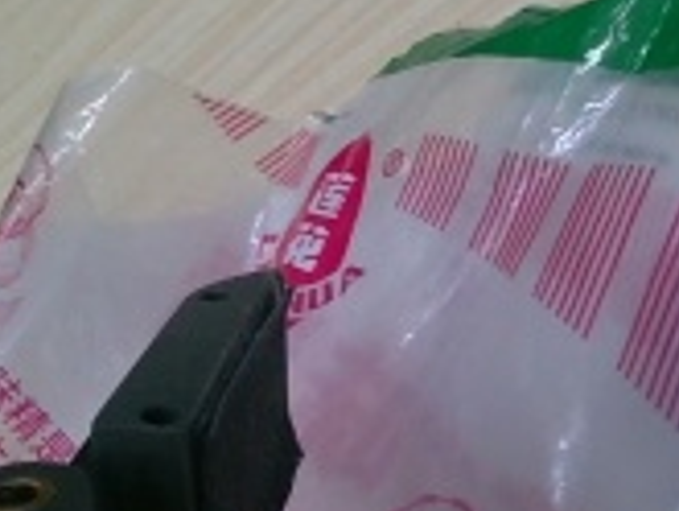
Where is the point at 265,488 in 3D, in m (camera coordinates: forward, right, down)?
(0.090, -0.007, 0.024)

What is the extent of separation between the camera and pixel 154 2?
0.789 feet

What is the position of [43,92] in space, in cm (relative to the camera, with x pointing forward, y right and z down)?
(24.2, -7.4, -4.0)

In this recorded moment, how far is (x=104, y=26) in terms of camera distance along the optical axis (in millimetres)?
244

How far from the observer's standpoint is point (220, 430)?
0.078 metres

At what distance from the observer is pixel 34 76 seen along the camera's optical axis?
9.75 inches

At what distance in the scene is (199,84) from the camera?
0.215m

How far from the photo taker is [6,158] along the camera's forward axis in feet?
0.771

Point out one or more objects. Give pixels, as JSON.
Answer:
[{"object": "bag", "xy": [541, 467]}]

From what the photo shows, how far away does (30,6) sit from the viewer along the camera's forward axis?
267 mm

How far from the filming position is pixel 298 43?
0.677ft
